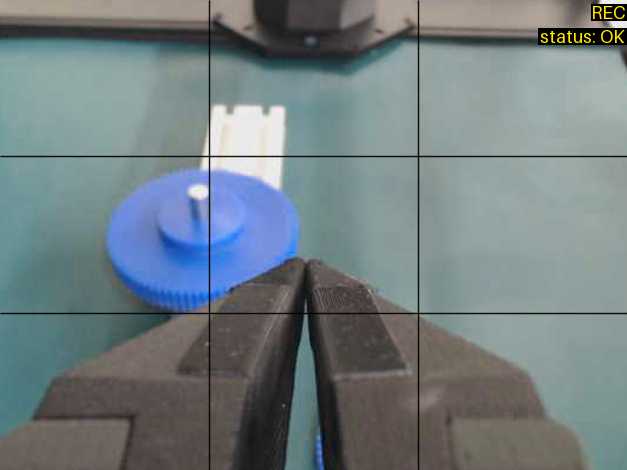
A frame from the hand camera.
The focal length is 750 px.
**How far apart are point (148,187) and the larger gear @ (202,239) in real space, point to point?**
7.2 centimeters

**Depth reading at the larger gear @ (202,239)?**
45.3 centimeters

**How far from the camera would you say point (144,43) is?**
78.3 centimeters

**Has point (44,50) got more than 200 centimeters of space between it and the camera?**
no

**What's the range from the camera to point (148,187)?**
50.0 centimeters

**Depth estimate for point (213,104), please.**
69.3 centimeters

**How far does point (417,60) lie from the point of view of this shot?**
75.8 centimeters

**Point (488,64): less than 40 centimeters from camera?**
no

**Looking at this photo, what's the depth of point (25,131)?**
66.0 centimeters

